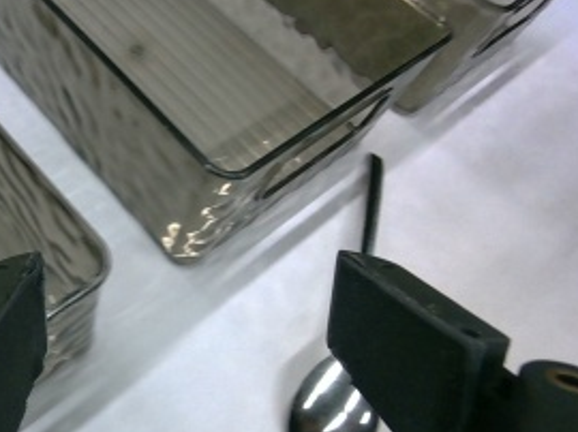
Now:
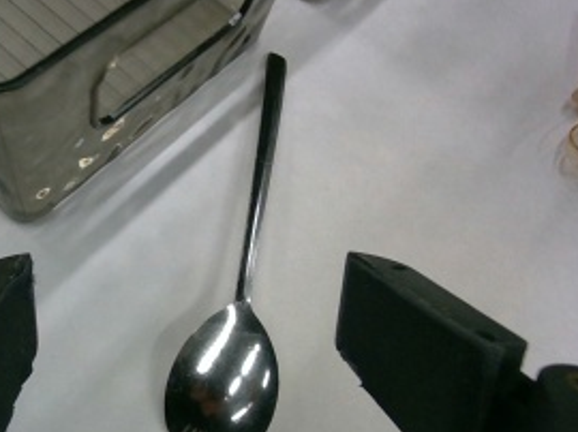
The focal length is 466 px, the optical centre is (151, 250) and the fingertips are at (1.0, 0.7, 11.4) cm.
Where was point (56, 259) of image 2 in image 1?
[204, 297]
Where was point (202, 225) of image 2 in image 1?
[315, 284]
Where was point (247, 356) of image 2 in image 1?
[350, 396]
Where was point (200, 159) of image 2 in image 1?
[314, 232]
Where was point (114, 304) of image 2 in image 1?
[247, 338]
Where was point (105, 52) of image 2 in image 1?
[298, 149]
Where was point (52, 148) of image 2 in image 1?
[226, 214]
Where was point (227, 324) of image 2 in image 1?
[333, 368]
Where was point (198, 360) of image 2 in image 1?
[314, 391]
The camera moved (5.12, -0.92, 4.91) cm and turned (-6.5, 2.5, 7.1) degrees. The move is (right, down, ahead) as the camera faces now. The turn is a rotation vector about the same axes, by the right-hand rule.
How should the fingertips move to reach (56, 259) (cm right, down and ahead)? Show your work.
Match in image 1: (204, 297)
Lens distortion: small
With the camera's turn undone = (204, 297) rotated by (6.5, -2.5, -7.1) degrees = (185, 238)
Parallax in x = 185 − 56 = 129 px
Pixels from centre = 185 − 151 = 34 px
Depth = (focal length × move right − pixels from centre × move ahead) ÷ parallax = (466 × 5.12 − 34 × 4.91) ÷ 129 = (2385.92 − 166.94) ÷ 129 = 2218.98 ÷ 129 = 17.2 cm
Right of the camera = (x − centre x) × depth ÷ focal length = (56 − 151) × 17.2 ÷ 466 = -3.5 cm
Down from the camera = (y − centre y) × depth ÷ focal length = (259 − 250) × 17.2 ÷ 466 = 0.3 cm
Offset = (right, down, depth) − fingertips = (-3.5, 0.3, 17.2) − (1.0, 0.7, 11.4) = (-4.5, -0.4, 5.8) cm
Would closing now pinch that exact spot? no
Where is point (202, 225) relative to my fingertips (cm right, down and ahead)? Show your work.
Match in image 1: (315, 284)
Lens distortion: small
With the camera's turn undone = (315, 284) rotated by (6.5, -2.5, -7.1) degrees = (292, 212)
Parallax in x = 292 − 202 = 90 px
Pixels from centre = 292 − 151 = 141 px
Depth = (focal length × move right − pixels from centre × move ahead) ÷ parallax = (466 × 5.12 − 141 × 4.91) ÷ 90 = (2385.92 − 692.31) ÷ 90 = 1693.61 ÷ 90 = 18.8 cm
Right of the camera = (x − centre x) × depth ÷ focal length = (202 − 151) × 18.8 ÷ 466 = 2.1 cm
Down from the camera = (y − centre y) × depth ÷ focal length = (225 − 250) × 18.8 ÷ 466 = -1.0 cm
Offset = (right, down, depth) − fingertips = (2.1, -1.0, 18.8) − (1.0, 0.7, 11.4) = (1.1, -1.7, 7.4) cm
Would closing now pinch that exact spot? no
